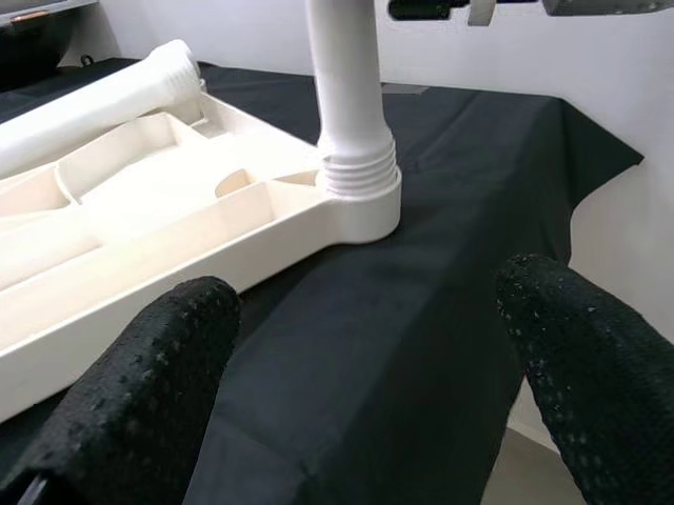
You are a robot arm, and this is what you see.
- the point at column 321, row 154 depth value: 279 millimetres
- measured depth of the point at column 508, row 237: 338 millimetres
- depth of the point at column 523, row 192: 377 millimetres
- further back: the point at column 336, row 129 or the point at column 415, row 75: the point at column 415, row 75
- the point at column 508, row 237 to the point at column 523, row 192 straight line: 64 millimetres
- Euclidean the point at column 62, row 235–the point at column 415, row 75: 445 millimetres
